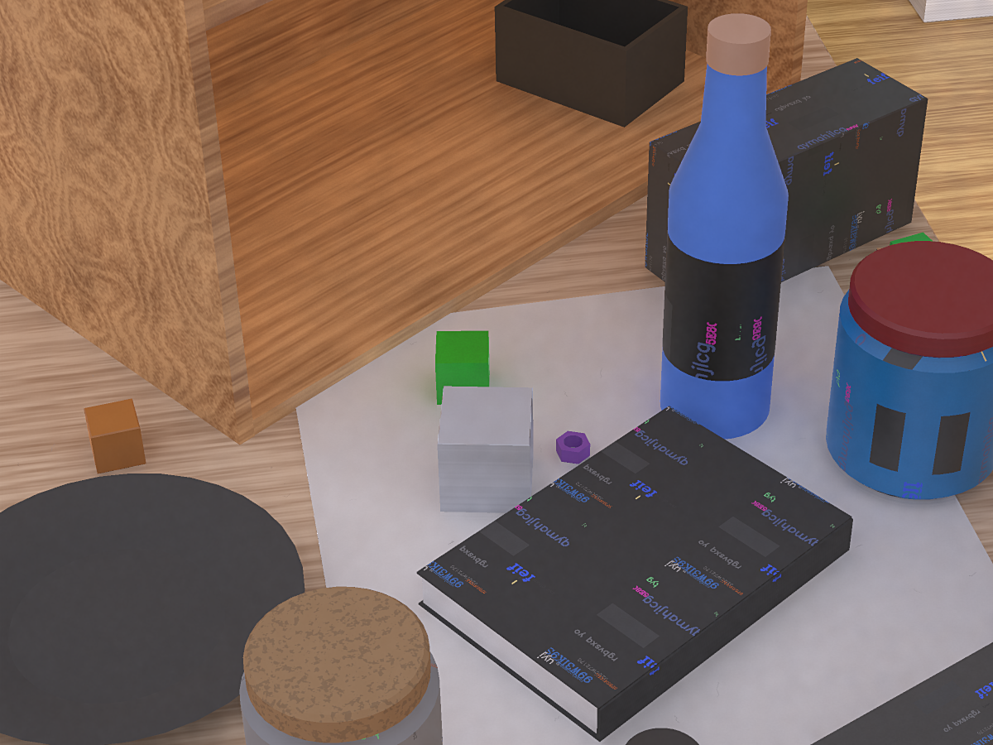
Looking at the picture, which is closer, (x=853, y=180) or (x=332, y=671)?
(x=332, y=671)

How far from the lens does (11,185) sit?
1128mm

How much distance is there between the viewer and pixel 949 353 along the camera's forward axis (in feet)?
3.171

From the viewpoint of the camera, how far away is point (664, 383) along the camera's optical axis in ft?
3.520

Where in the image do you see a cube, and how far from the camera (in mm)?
(462, 360), 1080 mm

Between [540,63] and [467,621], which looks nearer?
[467,621]

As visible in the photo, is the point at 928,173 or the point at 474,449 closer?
the point at 474,449

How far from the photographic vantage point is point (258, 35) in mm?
1329

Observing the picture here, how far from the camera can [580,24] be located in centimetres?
137.5

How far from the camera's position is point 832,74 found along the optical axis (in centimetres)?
119.5

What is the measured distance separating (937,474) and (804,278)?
208 mm

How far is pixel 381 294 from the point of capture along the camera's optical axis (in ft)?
3.817

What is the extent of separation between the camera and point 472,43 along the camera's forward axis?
139.6 cm

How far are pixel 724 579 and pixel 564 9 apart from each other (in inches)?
21.75

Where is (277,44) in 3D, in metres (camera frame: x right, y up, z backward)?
(-0.148, 0.222, -1.346)

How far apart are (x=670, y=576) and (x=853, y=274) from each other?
0.182 meters

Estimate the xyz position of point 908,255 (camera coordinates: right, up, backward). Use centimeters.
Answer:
(20.9, 6.0, -101.3)

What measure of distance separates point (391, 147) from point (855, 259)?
1.009 ft
